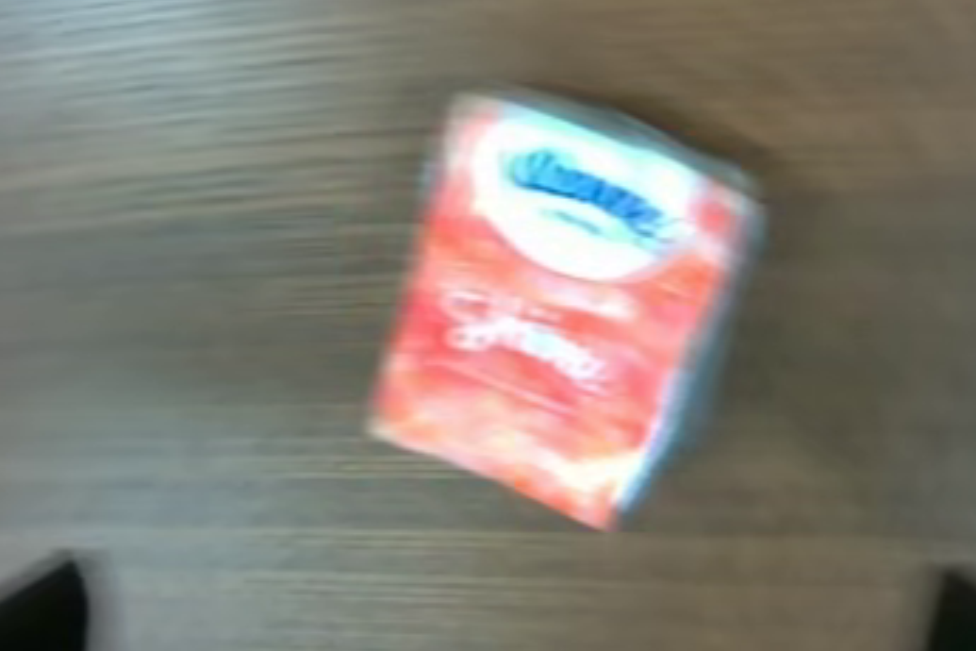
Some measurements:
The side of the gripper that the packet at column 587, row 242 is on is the right.
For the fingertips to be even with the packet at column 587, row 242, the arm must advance 8.5 cm.
